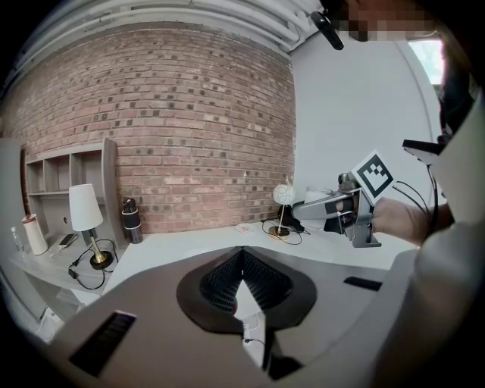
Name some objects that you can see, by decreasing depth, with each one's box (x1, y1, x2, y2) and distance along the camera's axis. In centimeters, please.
white table lamp: [269, 180, 295, 239], 61.8 cm
white paper towel roll: [300, 186, 329, 229], 20.8 cm

